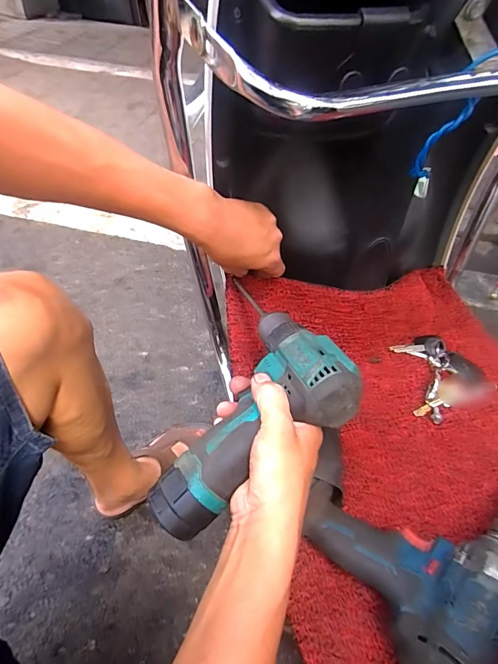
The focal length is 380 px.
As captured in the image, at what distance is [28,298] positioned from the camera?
1.095 ft

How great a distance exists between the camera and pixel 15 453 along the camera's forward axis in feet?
1.22

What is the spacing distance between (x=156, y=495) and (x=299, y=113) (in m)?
0.30

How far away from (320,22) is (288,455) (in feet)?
1.00

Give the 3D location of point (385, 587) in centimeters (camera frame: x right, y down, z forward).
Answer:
(11.3, 21.1, 30.7)

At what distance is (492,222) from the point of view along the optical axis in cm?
116.8

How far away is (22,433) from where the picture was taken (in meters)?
0.36

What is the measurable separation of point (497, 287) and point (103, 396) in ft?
3.50

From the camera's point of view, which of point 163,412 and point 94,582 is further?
point 163,412

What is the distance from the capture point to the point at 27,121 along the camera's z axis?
27.7 centimetres

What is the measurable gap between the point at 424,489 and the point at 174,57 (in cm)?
48.2

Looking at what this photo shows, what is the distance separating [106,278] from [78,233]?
25.2 centimetres

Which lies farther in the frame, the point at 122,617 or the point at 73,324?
the point at 122,617

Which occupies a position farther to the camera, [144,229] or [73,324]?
[144,229]

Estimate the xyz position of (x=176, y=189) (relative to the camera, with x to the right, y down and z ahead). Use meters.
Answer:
(-0.067, -0.133, 0.353)

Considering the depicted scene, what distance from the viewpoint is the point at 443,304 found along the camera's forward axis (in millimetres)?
598

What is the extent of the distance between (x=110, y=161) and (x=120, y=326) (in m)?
0.71

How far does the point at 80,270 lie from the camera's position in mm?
1094

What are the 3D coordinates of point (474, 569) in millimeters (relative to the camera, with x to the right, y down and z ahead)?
(184, 193, 301)

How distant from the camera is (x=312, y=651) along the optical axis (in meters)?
0.32

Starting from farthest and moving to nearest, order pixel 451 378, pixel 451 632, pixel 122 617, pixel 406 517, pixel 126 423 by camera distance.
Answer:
1. pixel 126 423
2. pixel 122 617
3. pixel 451 378
4. pixel 406 517
5. pixel 451 632

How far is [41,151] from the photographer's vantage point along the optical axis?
0.935 feet

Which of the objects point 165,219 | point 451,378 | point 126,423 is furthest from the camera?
point 126,423
